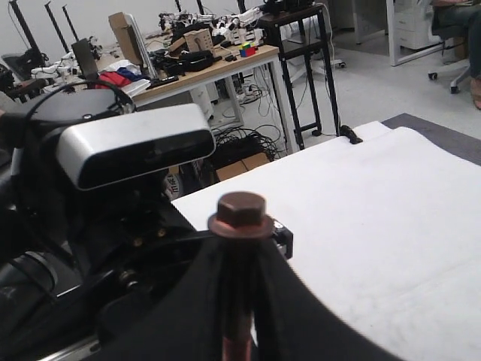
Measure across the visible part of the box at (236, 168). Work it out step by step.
Real size ≈ 28.3 cm
Edges: (218, 176), (266, 157)
Size in pixels = sqrt((266 - 218)^2 + (176 - 157)^2) = 52 px
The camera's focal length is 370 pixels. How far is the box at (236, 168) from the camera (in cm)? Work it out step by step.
Distance from the camera = focal length * real size / size in pixels = 370 * 28.3 / 52 = 201.4 cm
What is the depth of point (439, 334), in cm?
36.1
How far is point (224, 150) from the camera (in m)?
2.11
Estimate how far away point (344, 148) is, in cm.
73.9
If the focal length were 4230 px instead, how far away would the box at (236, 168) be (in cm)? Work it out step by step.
Distance from the camera = focal length * real size / size in pixels = 4230 * 28.3 / 52 = 2302.1 cm
